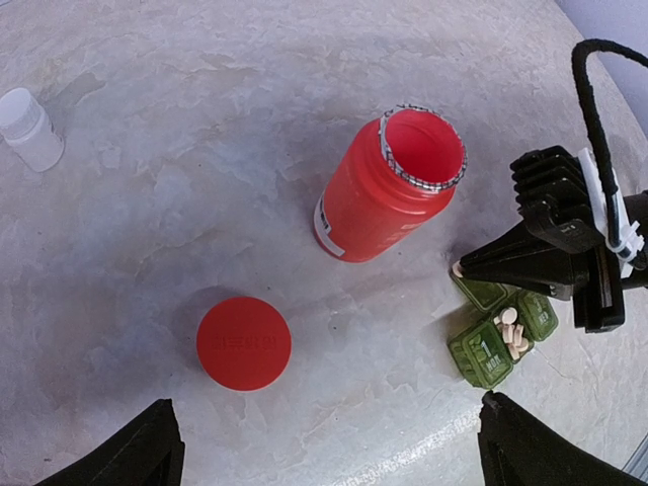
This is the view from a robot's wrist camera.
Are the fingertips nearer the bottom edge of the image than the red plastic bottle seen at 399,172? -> Yes.
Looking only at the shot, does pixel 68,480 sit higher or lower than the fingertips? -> Pixel 68,480 is lower in the shot.
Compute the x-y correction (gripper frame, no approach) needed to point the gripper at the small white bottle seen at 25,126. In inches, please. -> Aligning the claw with the small white bottle seen at 25,126 in gripper coordinates takes 7.0 in to the left and 3.3 in up.
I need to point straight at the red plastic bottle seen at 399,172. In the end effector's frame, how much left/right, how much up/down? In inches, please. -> You'd move 1.1 in to the right and 2.1 in up.
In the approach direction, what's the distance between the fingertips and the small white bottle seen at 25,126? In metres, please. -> About 0.105 m.
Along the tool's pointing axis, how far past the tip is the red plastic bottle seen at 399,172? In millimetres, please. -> The red plastic bottle seen at 399,172: 69 mm.
